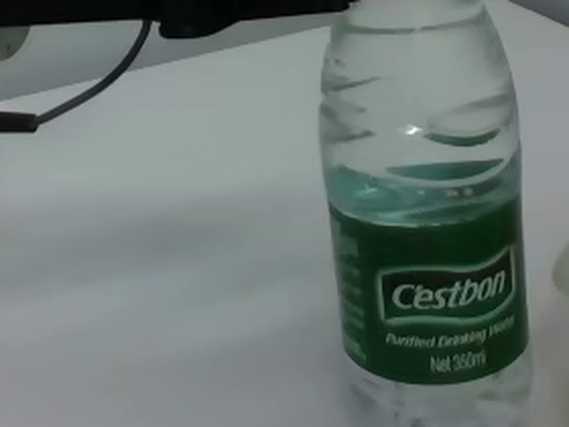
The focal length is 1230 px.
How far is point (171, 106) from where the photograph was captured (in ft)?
2.26

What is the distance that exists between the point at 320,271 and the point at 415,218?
15.4 cm

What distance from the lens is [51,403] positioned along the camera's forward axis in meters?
0.45

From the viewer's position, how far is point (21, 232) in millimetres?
568

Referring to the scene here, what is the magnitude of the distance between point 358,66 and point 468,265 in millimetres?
67

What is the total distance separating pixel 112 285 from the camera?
515 millimetres

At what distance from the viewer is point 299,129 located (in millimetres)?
643

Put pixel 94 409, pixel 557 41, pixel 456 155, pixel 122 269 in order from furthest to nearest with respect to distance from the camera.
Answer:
pixel 557 41 > pixel 122 269 > pixel 94 409 > pixel 456 155

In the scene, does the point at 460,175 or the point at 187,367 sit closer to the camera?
the point at 460,175

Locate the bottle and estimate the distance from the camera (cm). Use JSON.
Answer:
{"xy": [431, 251], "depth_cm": 36.0}

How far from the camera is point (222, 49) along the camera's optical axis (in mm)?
766

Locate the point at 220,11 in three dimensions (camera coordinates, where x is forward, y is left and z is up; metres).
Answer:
(0.347, 0.018, 0.058)

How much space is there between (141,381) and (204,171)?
176 mm

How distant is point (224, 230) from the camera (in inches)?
21.58

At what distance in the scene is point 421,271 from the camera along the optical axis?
36.3 centimetres

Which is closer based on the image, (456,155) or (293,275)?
(456,155)

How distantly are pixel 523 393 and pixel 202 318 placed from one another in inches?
5.37

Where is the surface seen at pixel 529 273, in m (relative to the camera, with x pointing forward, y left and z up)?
(0.489, -0.096, -0.023)
